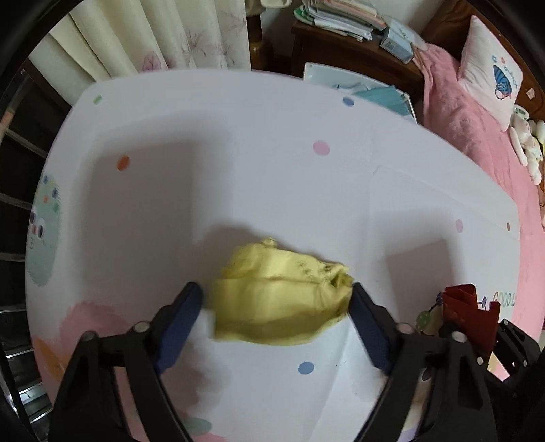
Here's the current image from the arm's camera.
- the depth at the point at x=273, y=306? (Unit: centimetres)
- 10.2 cm
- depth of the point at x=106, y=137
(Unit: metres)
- 0.125 m
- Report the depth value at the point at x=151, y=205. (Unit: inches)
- 4.7 in
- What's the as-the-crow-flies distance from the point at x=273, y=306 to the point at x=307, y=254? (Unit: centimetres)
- 3.8 cm
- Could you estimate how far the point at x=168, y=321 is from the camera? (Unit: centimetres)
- 7.7 cm
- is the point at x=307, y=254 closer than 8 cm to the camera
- no
